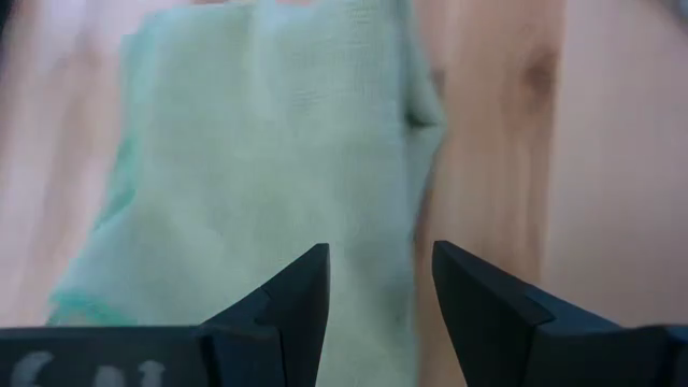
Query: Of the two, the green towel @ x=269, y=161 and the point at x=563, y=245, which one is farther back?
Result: It would be the green towel @ x=269, y=161.
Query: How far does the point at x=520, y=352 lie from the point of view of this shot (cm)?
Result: That's 6.1 cm.
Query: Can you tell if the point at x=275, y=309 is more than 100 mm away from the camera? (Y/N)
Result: N
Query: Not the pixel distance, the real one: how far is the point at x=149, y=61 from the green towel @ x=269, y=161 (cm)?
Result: That's roughly 9.1 cm.
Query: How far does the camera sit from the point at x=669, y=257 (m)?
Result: Close to 0.117 m.
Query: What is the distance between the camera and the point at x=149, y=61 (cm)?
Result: 18.3 cm, roughly.
